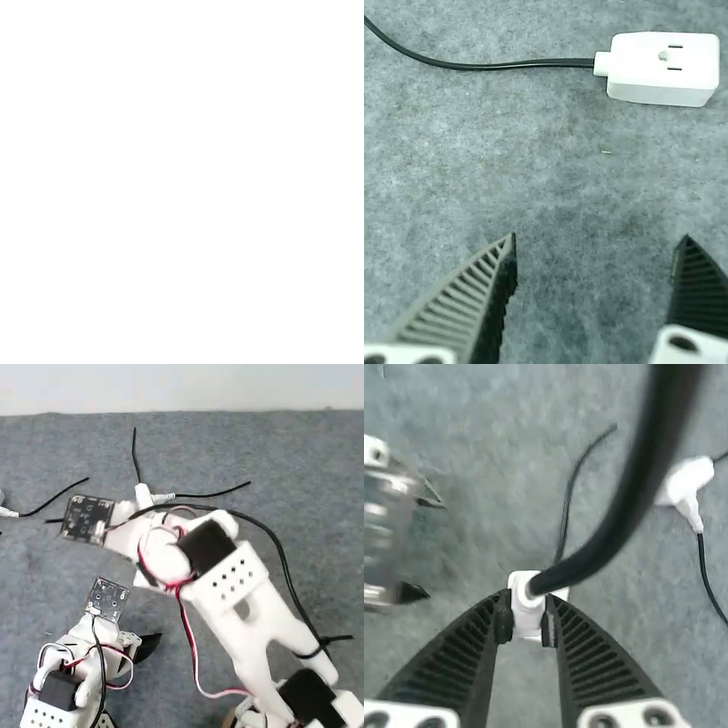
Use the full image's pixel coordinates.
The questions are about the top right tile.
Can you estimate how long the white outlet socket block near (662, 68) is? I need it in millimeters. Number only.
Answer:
56
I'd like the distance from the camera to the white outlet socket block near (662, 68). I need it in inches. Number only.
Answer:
6
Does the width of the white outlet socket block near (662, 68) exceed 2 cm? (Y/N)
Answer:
Y
